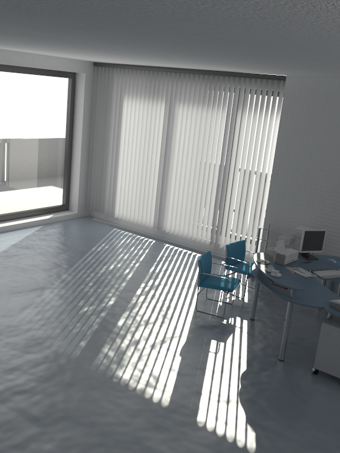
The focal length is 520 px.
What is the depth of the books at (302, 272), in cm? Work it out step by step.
Endpoints: (286, 267), (314, 276)
Actual size ≈ 37.4 cm
Apparent size = √((314 − 286)² + (276 − 267)²) = 29 px
Distance = focal length × actual size / apparent size = 520 × 37.4 / 29 = 670.6 cm
